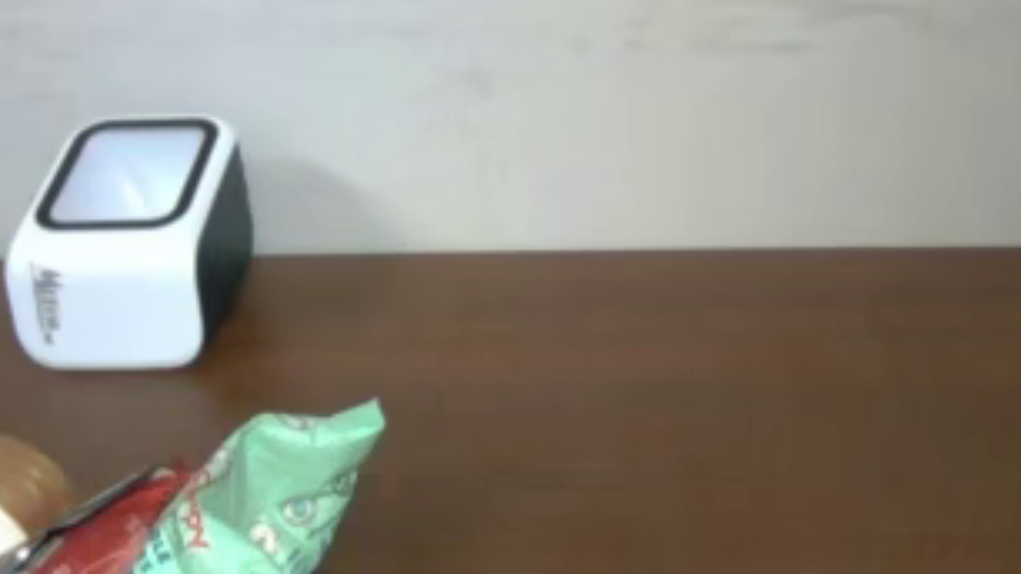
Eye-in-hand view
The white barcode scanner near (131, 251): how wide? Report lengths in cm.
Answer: 11.4 cm.
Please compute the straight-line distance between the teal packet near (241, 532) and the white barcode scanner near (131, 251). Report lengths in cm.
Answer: 22.1 cm.
